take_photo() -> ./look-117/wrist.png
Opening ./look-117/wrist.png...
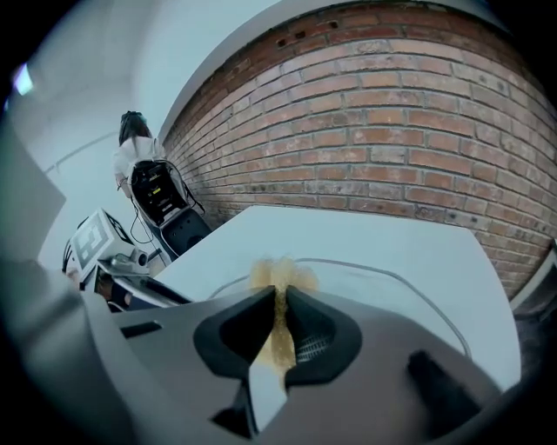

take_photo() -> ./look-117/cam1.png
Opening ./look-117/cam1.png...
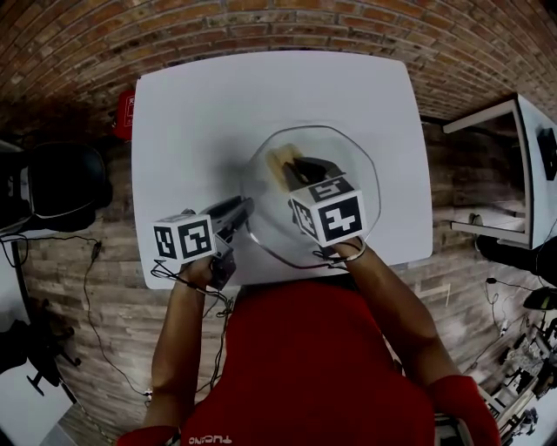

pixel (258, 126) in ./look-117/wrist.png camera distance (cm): 50
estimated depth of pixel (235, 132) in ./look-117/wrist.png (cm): 58
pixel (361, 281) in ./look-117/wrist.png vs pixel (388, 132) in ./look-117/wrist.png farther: pixel (388, 132) in ./look-117/wrist.png
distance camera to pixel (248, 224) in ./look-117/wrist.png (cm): 45
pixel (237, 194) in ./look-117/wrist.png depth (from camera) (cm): 82
